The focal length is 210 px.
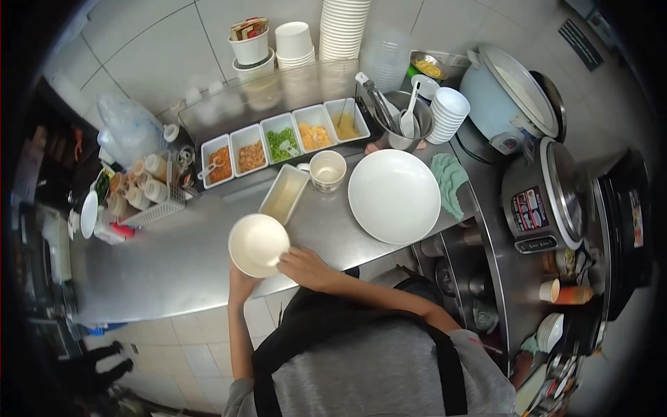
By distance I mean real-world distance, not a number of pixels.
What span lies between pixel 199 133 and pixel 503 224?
3.290 ft

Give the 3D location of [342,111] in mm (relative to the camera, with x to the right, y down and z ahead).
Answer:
(7, -284, 554)

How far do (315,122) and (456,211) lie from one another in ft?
1.616

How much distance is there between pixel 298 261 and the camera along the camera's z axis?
0.404 metres

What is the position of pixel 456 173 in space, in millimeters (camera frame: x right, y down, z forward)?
(363, -122, 588)

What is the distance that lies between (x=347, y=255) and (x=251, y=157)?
0.359 m

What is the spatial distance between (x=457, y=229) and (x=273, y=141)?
36.26 inches

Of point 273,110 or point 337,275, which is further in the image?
point 273,110

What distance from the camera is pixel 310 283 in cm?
38.7

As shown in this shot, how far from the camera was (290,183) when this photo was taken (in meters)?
0.556

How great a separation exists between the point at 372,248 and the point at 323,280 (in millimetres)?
203

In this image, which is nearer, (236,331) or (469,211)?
(236,331)

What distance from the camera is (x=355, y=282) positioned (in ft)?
1.241

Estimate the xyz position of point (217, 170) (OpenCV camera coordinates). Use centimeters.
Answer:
(-32.9, -11.3, 49.5)

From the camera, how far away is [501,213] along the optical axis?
593 mm

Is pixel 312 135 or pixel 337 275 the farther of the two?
pixel 312 135

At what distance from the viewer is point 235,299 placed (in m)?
0.394

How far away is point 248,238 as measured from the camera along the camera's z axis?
0.457 metres

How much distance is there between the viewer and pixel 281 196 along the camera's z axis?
548mm

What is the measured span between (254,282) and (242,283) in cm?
2.8

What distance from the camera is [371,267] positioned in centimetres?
135.8
